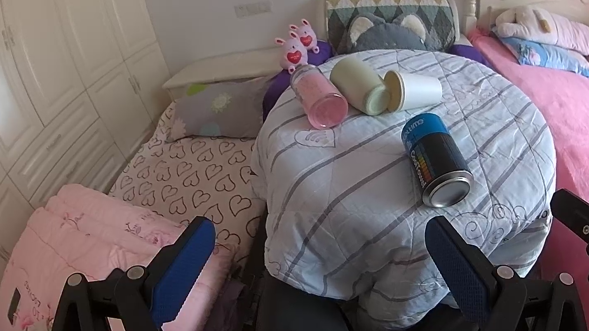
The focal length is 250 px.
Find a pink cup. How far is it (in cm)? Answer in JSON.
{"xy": [325, 107], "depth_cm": 39.7}
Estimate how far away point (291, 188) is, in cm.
35.5
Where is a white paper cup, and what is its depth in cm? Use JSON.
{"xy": [409, 90], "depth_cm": 39.0}
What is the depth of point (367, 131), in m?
0.399
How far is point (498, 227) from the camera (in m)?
0.248
